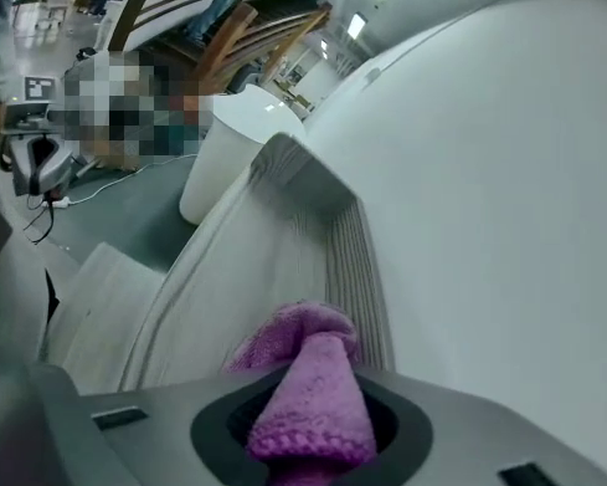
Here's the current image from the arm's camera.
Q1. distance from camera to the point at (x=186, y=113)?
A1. That's 124.5 cm.

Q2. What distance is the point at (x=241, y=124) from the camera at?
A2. Somewhere near 79.6 cm.

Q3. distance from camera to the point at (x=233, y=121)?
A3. Maybe 77.4 cm.

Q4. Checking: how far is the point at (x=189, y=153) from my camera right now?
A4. Roughly 154.9 cm.

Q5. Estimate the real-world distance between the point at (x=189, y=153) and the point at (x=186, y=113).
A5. Roughly 38.5 cm in a straight line.

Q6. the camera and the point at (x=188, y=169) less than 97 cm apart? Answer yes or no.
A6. No

